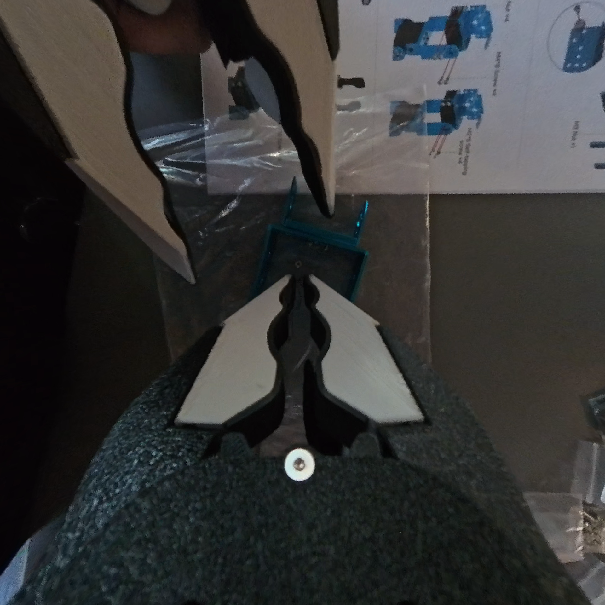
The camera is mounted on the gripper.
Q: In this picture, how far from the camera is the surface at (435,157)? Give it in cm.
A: 15.1 centimeters
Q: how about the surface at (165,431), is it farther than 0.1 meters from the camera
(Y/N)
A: N
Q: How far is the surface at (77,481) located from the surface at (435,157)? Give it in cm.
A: 34.0 centimeters
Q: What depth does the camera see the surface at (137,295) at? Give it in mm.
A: 170 millimeters
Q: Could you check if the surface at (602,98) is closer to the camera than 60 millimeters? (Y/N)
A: N
